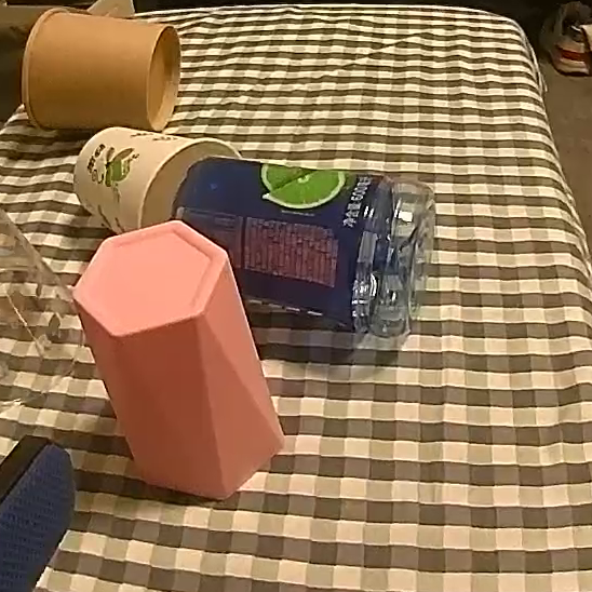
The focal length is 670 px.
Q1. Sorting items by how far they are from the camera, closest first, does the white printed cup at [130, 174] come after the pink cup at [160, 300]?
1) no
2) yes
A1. 2

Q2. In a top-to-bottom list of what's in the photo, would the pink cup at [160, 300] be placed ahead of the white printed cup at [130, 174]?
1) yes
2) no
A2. 2

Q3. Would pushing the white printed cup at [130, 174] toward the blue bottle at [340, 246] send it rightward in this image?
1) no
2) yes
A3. 2

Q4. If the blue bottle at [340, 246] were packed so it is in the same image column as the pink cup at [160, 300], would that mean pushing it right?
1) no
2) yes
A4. 1

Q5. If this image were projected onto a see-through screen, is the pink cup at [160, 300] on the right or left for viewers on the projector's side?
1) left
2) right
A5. 1

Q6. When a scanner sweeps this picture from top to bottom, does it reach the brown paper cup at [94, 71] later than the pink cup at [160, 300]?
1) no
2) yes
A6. 1

